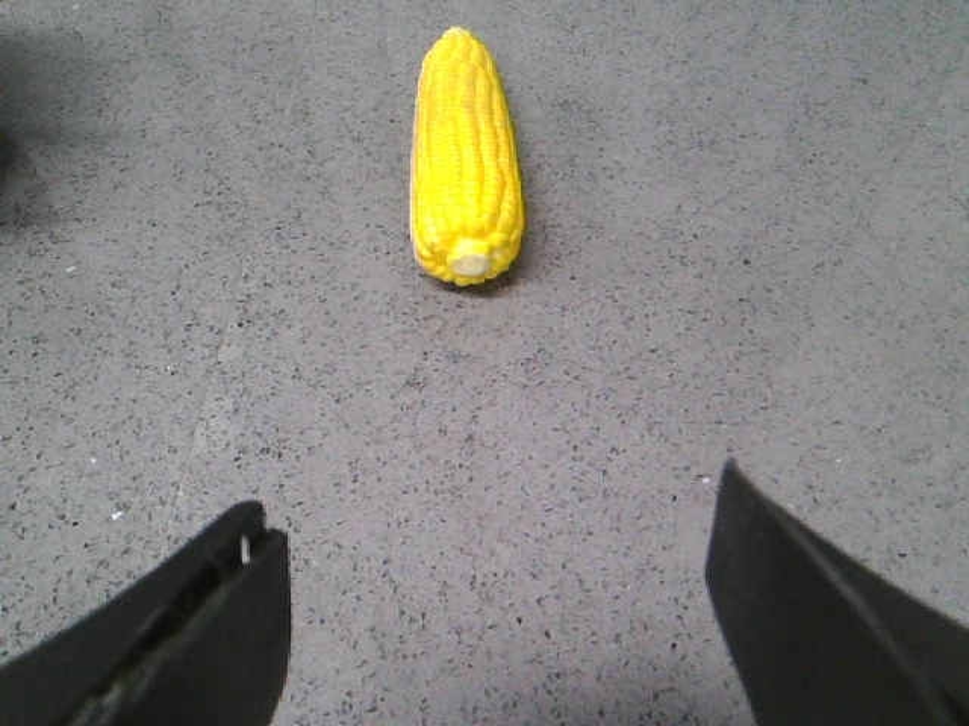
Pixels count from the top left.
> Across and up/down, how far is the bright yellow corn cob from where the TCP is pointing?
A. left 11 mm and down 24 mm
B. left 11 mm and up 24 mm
B
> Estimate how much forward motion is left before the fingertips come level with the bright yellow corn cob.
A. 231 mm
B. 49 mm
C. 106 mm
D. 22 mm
A
